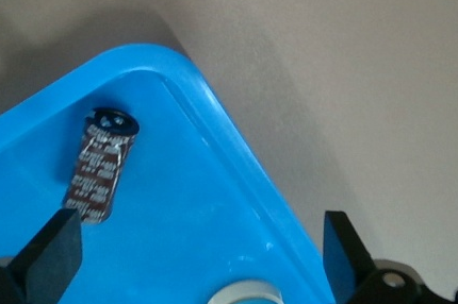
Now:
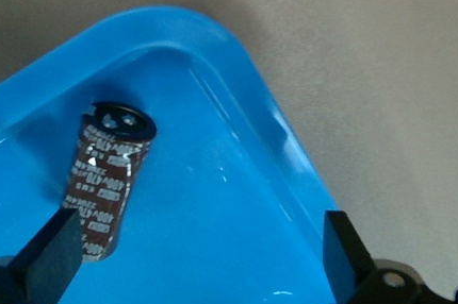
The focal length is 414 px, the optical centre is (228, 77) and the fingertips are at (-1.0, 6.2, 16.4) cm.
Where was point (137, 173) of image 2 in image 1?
[125, 159]
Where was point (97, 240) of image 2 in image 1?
[97, 207]
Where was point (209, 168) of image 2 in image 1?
[181, 156]
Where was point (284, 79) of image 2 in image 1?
[234, 88]
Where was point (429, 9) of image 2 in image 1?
[339, 37]
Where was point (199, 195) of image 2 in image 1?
[174, 176]
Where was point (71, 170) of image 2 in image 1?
[78, 157]
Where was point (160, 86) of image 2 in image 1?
[141, 95]
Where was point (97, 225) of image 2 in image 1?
[96, 197]
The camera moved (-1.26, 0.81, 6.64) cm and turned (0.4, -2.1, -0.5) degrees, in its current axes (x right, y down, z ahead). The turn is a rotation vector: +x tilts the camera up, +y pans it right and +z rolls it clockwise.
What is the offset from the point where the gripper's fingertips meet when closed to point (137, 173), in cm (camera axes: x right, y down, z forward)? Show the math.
Same point in image 1: (125, 159)
Lens distortion: small
Corrected for the turn = (125, 159) rotated by (-0.4, 2.1, 0.5) degrees = (140, 160)
Disparity in y = 160 - 173 = -13 px
Pixels from centre = 160 - 77 = 83 px
Depth = (focal length * move down - pixels from centre * move ahead) / disparity = (414 * 0.81 - 83 * 6.64) / (-13) = (335.34 - 551.12) / (-13) = -215.78 / (-13) = 16.6 cm
Right of the camera = (x - centre x) * depth / focal length = (137 - 228) * 16.6 / 414 = -3.6 cm
Down from the camera = (y - centre y) * depth / focal length = (173 - 77) * 16.6 / 414 = 3.8 cm
From the fingertips = (right, down, depth) - fingertips = (-3.6, 3.8, 16.6) - (-1.0, 6.2, 16.4) = (-2.6, -2.4, 0.2) cm
Between the fingers? no
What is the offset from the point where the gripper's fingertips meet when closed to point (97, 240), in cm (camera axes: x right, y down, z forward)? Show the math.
Same point in image 1: (97, 207)
Lens distortion: small
Corrected for the turn = (97, 207) rotated by (-0.4, 2.1, 0.5) degrees = (112, 208)
Disparity in y = 208 - 240 = -32 px
Pixels from centre = 208 - 77 = 131 px
Depth = (focal length * move down - pixels from centre * move ahead) / disparity = (414 * 0.81 - 131 * 6.64) / (-32) = (335.34 - 869.84) / (-32) = -534.5 / (-32) = 16.7 cm
Right of the camera = (x - centre x) * depth / focal length = (97 - 228) * 16.7 / 414 = -5.3 cm
Down from the camera = (y - centre y) * depth / focal length = (240 - 77) * 16.7 / 414 = 6.6 cm
From the fingertips = (right, down, depth) - fingertips = (-5.3, 6.6, 16.7) - (-1.0, 6.2, 16.4) = (-4.3, 0.4, 0.3) cm
Between the fingers? maybe
